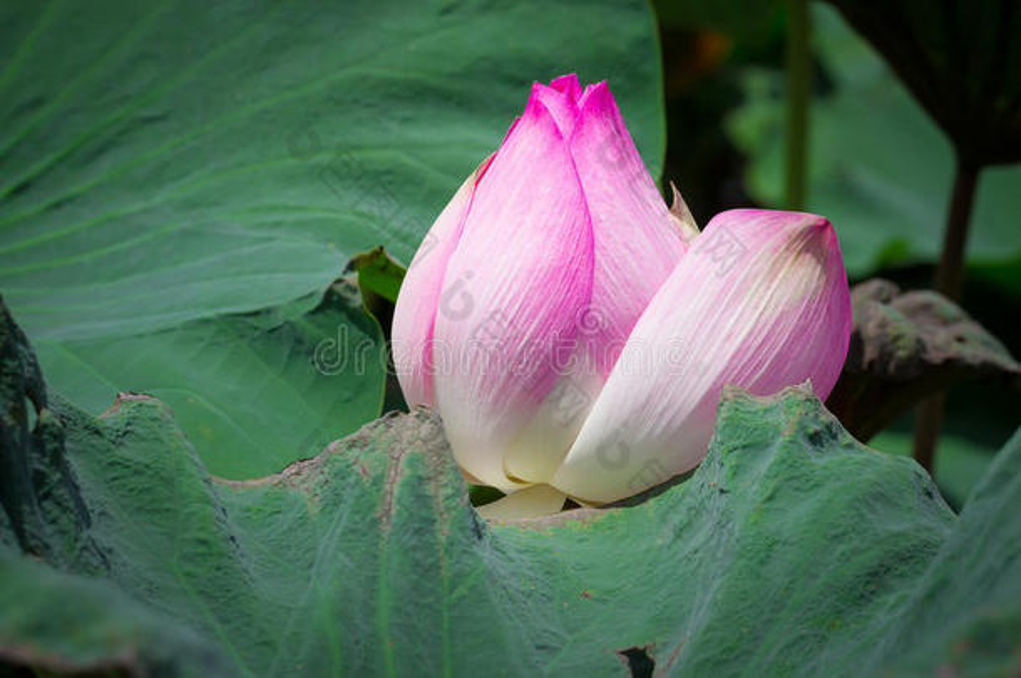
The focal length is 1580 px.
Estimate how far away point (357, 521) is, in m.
0.39
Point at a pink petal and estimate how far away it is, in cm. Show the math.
Location: (511, 295)
Edges: (477, 476), (548, 111)
Size in pixels = √((548 - 477)² + (476 - 111)²) = 372 px
Actual size ≈ 10.0 cm
Depth = focal length × actual size / size in pixels = 1580 × 10.0 / 372 = 42.5 cm
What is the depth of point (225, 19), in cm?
58.2
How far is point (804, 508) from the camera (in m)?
0.39
